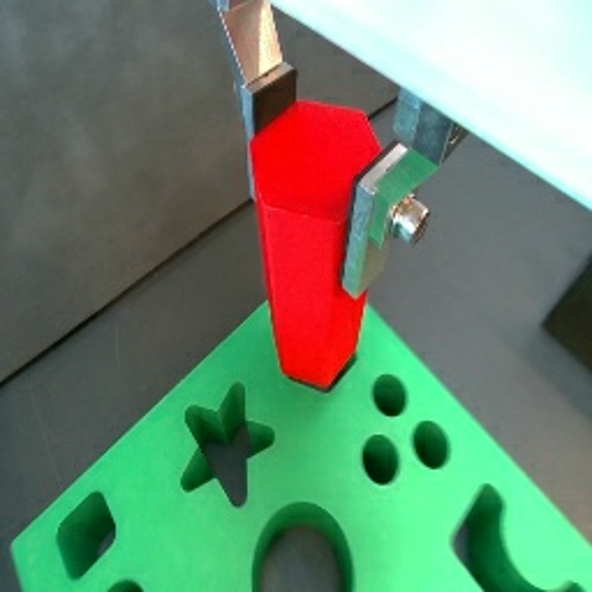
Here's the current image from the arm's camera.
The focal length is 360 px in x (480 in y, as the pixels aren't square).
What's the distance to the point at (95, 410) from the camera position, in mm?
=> Depth: 277 millimeters.
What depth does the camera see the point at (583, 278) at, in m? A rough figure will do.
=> The camera is 0.27 meters from the point at (583, 278).
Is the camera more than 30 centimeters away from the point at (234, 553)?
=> no
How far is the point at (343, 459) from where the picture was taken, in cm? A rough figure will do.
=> 21 centimeters from the camera.
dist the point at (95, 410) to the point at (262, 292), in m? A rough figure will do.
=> Best guess: 0.15 meters.
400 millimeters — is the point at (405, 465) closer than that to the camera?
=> yes
